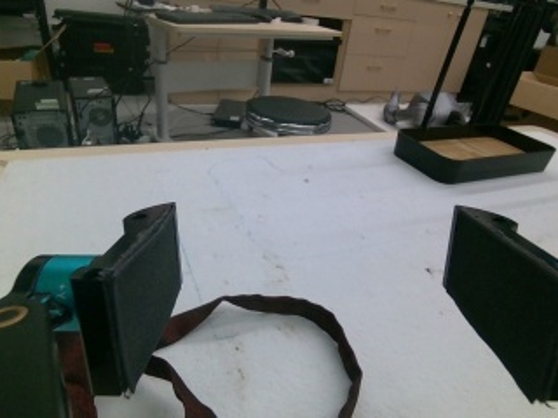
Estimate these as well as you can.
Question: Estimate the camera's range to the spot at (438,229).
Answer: From the viewpoint of this photo, the spot at (438,229) is 34.1 cm away.

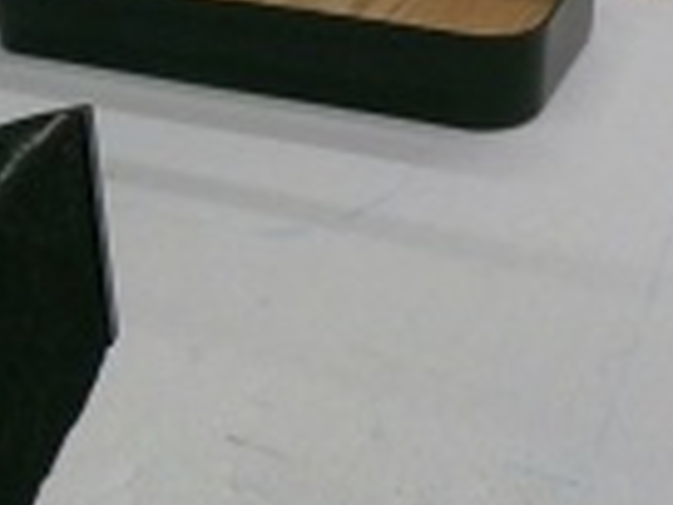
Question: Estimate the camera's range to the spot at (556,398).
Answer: From the viewpoint of this photo, the spot at (556,398) is 21.5 cm away.

